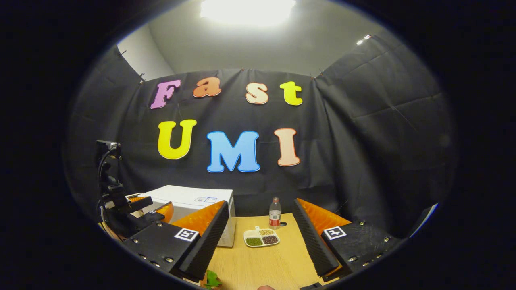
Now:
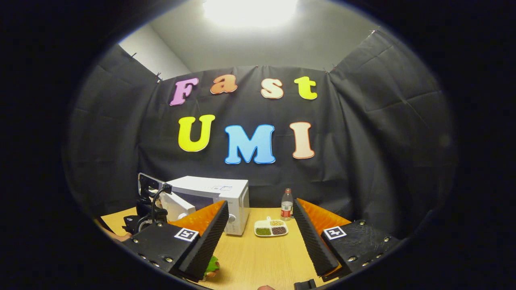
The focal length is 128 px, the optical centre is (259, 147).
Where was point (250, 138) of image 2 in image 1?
[233, 145]
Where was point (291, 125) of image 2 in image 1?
[275, 132]
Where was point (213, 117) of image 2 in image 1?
[194, 122]
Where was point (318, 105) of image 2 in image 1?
[303, 111]
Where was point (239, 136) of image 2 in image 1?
[222, 143]
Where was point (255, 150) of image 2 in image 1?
[239, 158]
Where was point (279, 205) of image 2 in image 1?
[267, 214]
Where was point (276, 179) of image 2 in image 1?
[262, 187]
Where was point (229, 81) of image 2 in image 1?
[213, 85]
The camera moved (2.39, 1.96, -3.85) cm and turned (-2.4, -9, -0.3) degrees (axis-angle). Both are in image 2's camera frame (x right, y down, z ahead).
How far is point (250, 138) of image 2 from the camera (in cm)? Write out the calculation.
Same point in image 1: (233, 145)
Lens distortion: small
With the camera's turn undone = (233, 145) rotated by (2.4, 9, 0.3) degrees = (253, 140)
Shift in x = 253 − 250 = 3 px, too small to triangulate
Depth ≈ 89.3 cm
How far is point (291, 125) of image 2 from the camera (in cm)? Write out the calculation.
Same point in image 1: (275, 132)
Lens distortion: small
With the camera's turn undone = (275, 132) rotated by (2.4, 9, 0.3) degrees = (296, 126)
Shift in x = 296 − 291 = 5 px, too small to triangulate
Depth ≈ 90.3 cm
